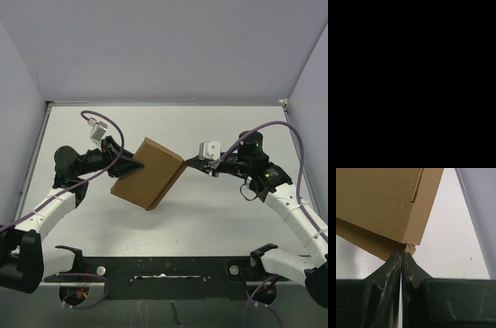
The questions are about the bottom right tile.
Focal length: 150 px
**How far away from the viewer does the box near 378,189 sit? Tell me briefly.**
Roughly 17.3cm.

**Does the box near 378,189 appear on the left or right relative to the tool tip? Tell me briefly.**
The box near 378,189? left.

